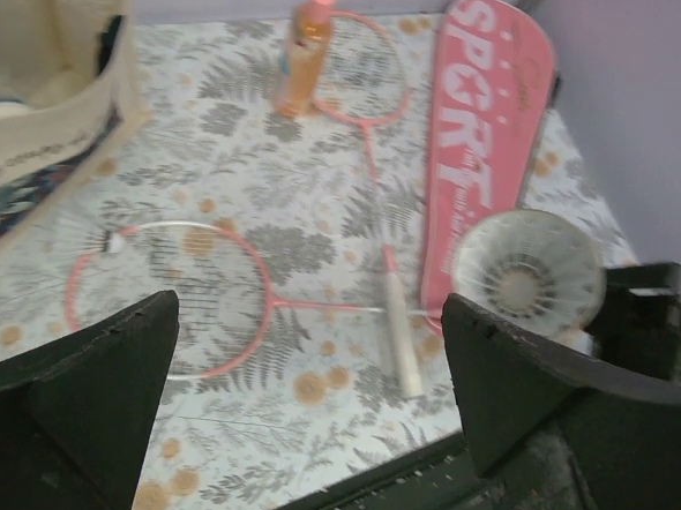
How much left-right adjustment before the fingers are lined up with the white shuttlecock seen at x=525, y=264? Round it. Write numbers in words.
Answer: eleven centimetres to the right
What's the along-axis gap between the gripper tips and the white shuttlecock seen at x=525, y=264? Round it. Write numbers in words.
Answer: six centimetres
